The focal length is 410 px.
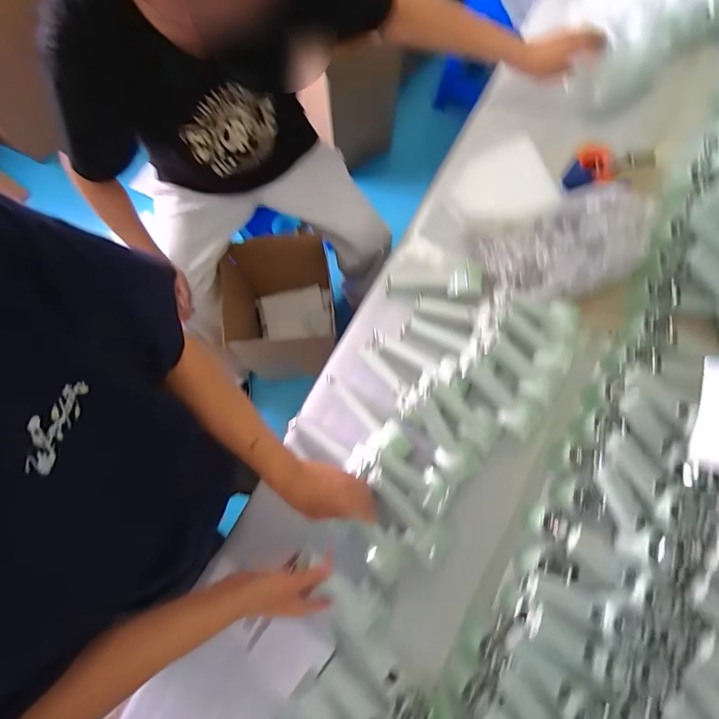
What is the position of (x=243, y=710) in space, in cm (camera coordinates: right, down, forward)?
(-19.7, 59.4, 69.3)

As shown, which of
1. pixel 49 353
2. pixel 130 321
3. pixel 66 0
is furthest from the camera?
pixel 66 0

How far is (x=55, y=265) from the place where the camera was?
0.29 metres

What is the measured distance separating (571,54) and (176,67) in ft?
2.45

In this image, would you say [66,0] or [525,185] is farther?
[525,185]

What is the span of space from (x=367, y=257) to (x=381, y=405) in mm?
511

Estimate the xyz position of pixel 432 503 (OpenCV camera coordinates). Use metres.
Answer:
(0.116, 0.229, 0.650)

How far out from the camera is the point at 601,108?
0.87 m

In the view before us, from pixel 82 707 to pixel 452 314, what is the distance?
2.268 feet

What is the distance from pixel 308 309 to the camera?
1.35m

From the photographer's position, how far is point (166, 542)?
45.9 cm

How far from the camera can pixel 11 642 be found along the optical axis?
1.041ft

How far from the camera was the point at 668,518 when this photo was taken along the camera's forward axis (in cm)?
62.7

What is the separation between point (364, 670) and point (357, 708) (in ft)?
0.17

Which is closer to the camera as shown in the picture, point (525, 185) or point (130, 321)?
point (130, 321)

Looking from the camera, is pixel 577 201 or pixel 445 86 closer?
pixel 577 201

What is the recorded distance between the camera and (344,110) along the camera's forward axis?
1307 millimetres

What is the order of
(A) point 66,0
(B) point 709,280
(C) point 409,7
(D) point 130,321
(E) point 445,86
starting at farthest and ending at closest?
(E) point 445,86
(C) point 409,7
(B) point 709,280
(A) point 66,0
(D) point 130,321

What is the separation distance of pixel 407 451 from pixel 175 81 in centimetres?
73.8

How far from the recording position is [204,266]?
100.0 centimetres

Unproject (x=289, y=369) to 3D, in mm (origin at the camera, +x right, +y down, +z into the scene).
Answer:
(-215, 32, 1264)

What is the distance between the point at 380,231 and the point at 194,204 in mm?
454

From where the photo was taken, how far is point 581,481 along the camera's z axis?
0.66m
